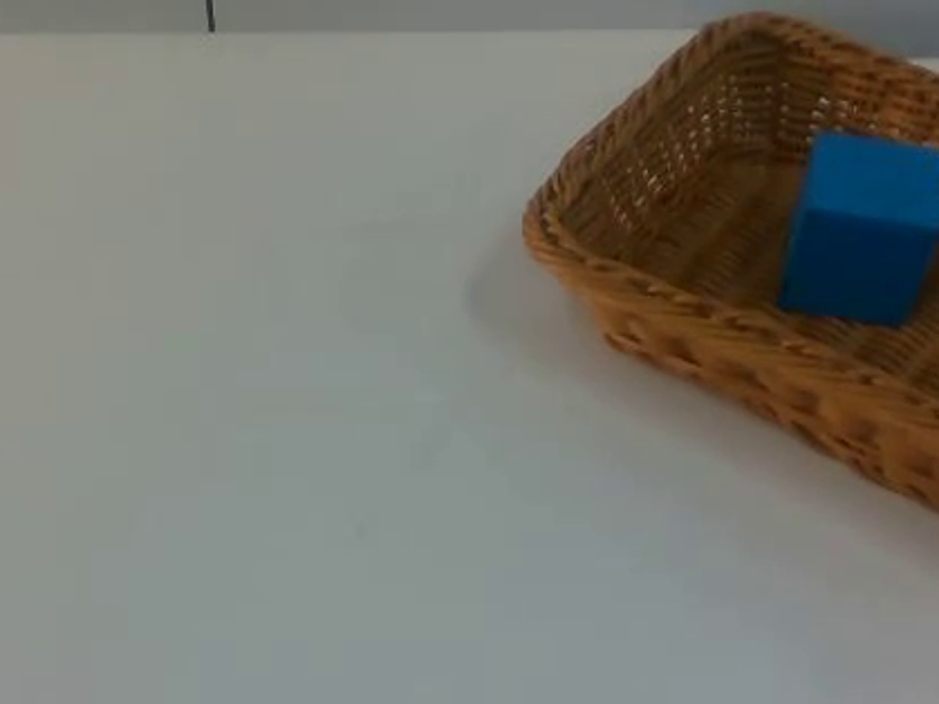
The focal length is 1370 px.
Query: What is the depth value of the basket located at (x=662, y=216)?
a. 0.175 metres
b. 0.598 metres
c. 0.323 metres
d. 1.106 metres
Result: b.
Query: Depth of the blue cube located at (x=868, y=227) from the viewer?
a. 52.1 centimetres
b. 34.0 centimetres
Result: a.
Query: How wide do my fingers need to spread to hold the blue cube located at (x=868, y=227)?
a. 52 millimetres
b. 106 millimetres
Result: a.
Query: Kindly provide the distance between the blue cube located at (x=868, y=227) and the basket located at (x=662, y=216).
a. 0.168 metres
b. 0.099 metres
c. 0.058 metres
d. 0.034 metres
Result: b.
